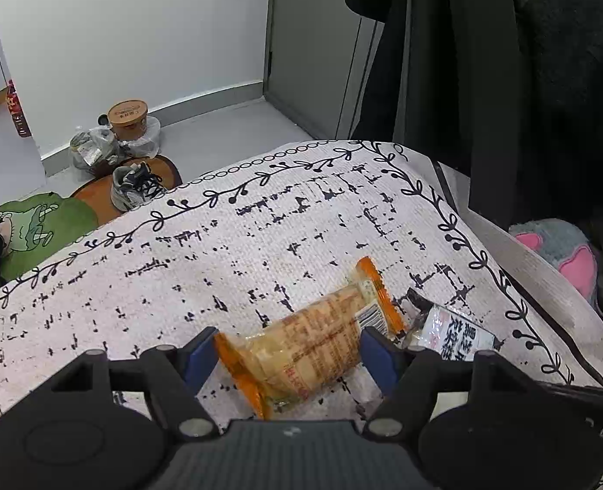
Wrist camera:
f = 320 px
Let me know the depth of the shoe at pixel [134, 185]. Measure in millimetres. Answer in a sentence. Answer: From where the picture was taken, the shoe at pixel [134, 185] is about 722 mm away.
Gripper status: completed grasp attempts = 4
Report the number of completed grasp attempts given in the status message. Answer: 4 grasp attempts
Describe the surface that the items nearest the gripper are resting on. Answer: They rest on a white cloth with dark speckled markings and a border of dark vine-like curls.
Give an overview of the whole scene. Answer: A black gripper with bluish pads is positioned around an orange-ended, see-through packet of biscuit-like food on a patterned white cloth, with another small wrapper lying nearby. Beyond the cloth, a shoe, some plastic bags and a brown-lidded tub sit near a pale wall. A grey and pink plush-looking item is at the right beside dark fabric.
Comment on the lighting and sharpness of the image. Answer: The scene is evenly lit and mostly clear, though the image looks a little soft.
